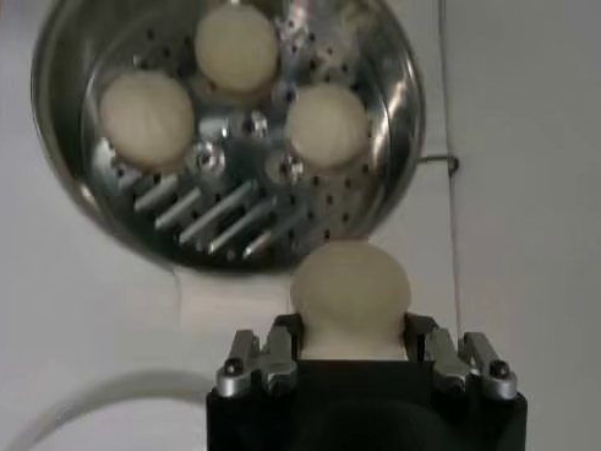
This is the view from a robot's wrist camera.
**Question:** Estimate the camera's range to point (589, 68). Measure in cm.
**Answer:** 63.4 cm

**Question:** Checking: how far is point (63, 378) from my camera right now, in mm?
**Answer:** 455 mm

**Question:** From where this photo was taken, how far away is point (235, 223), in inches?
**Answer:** 14.6 in

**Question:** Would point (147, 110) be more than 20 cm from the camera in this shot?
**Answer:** yep

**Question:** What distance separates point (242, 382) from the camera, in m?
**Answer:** 0.146 m

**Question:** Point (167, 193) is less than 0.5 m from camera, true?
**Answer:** yep

